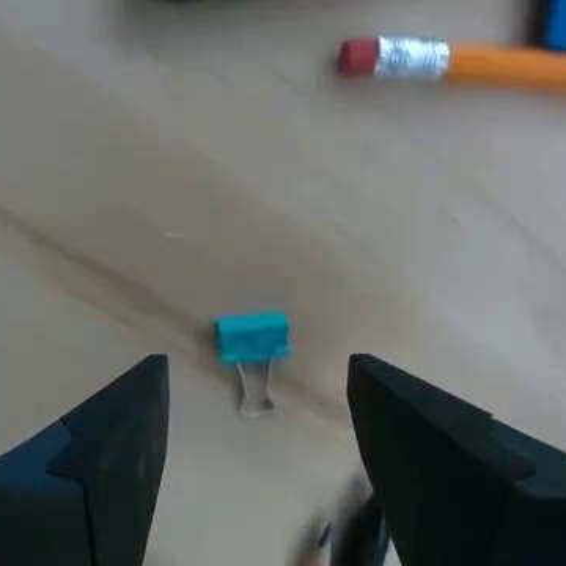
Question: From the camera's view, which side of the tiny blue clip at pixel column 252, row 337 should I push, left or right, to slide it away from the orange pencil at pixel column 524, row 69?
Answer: right

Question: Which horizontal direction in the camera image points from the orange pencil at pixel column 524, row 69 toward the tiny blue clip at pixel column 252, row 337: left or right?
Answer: left

